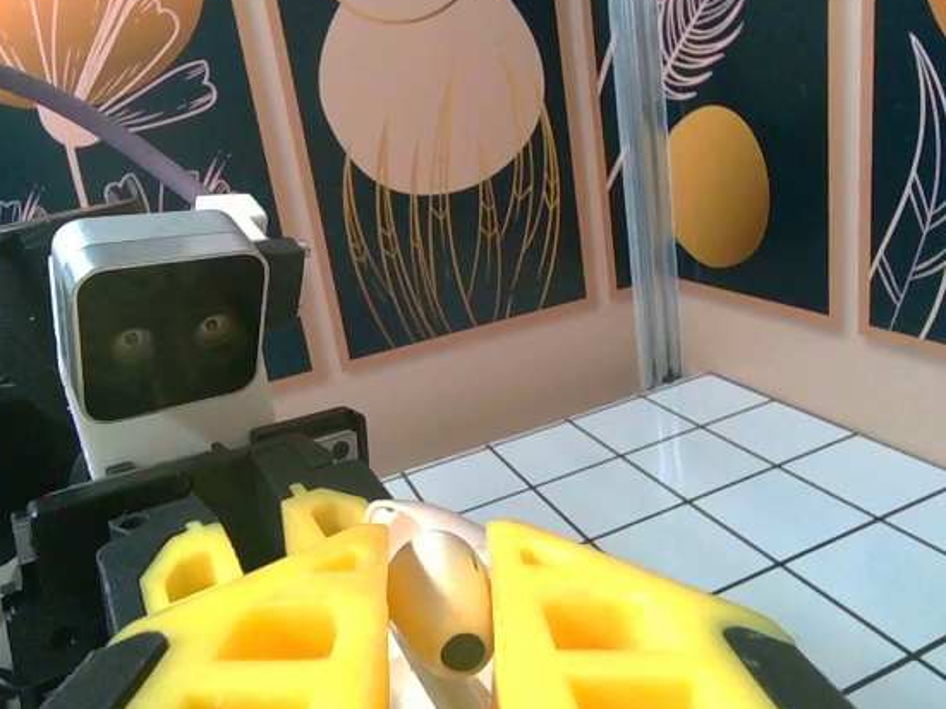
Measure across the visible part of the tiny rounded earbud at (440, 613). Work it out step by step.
Real size ≈ 1.8 cm
Edges: (440, 531), (440, 675)
Apparent size = 675 - 531 = 144 px
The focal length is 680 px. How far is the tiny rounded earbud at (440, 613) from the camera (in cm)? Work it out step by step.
Distance = focal length × real size / apparent size = 680 × 1.8 / 144 = 8.5 cm
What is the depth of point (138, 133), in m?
0.649
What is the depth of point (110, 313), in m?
0.139
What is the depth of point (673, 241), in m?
0.836
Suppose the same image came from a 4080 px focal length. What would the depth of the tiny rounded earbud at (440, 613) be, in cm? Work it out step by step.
Distance = focal length × real size / apparent size = 4080 × 1.8 / 144 = 51.0 cm
